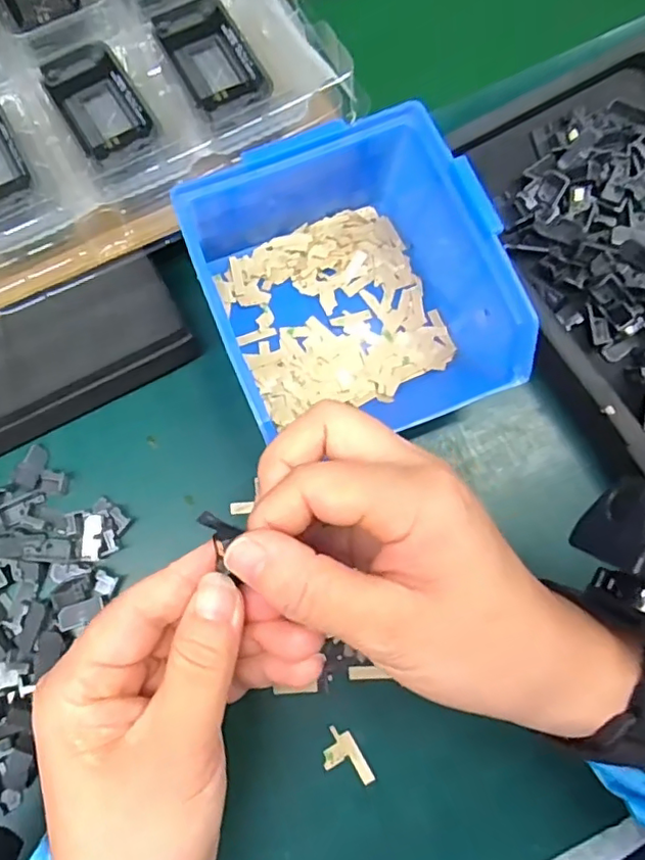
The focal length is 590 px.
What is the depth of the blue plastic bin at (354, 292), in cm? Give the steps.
Edges: (297, 134), (411, 429)
Physical size ≈ 14.8 cm
Apparent size = sqrt((411 - 297)^2 + (429 - 134)^2) = 316 px
Depth = focal length * physical size / apparent size = 590 * 14.8 / 316 = 27.6 cm
